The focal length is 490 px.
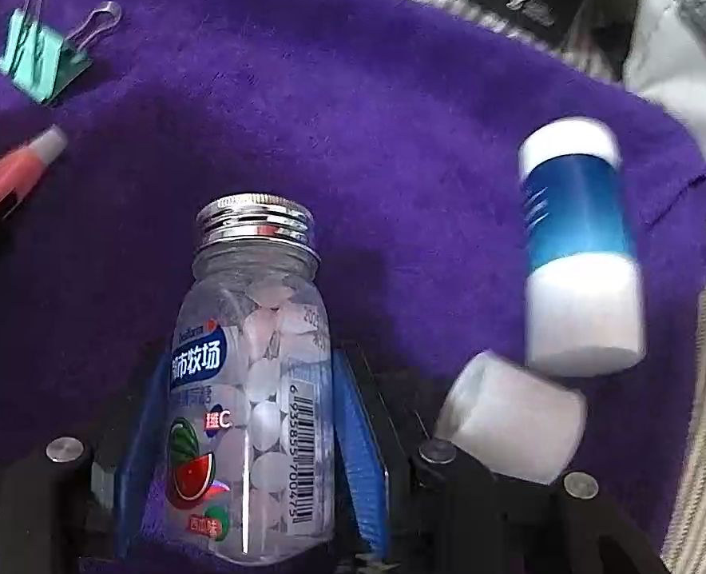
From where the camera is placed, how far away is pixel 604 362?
4.93 inches

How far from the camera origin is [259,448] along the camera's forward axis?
0.09m

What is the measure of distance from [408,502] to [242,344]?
1.72 inches

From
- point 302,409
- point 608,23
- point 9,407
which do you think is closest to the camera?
point 302,409

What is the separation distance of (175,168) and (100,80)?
0.184 feet

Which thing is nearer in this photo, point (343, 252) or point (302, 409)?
point (302, 409)

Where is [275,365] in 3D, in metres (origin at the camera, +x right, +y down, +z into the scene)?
(-0.015, 0.015, 0.093)

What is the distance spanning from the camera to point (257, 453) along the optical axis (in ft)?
0.28

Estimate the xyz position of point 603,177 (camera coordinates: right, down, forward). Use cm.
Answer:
(8.0, -3.1, 13.7)

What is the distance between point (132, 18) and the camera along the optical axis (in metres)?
0.17

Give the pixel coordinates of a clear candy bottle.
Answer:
[254, 392]

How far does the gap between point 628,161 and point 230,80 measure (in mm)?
153

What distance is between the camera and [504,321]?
15.0 cm

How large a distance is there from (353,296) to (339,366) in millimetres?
43

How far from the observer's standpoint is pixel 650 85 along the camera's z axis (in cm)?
18.3

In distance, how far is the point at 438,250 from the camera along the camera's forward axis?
0.16 metres

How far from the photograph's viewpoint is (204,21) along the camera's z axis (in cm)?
17.0

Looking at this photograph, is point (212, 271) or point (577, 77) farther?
point (577, 77)
